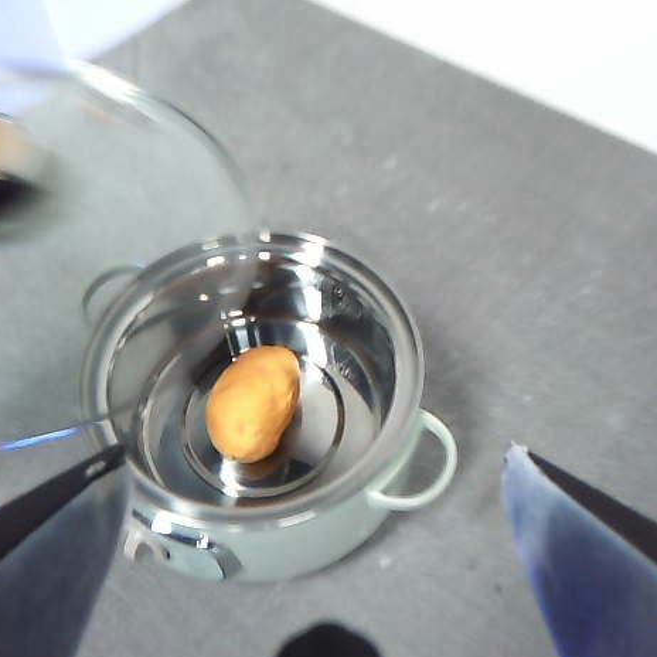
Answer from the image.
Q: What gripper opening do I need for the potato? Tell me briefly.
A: The width across the potato works out to 0.063 m.
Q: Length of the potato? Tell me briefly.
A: The estimate for the length of the potato is 0.093 m.
